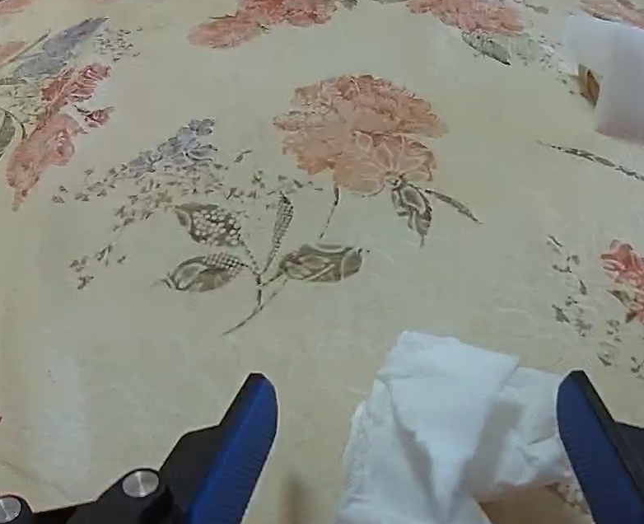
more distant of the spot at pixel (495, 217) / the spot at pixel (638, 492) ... The spot at pixel (495, 217)
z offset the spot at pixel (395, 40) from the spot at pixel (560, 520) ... 23cm
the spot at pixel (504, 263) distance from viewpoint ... 19cm
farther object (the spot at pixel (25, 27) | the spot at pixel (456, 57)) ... The spot at pixel (25, 27)
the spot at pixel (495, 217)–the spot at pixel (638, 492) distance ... 16cm
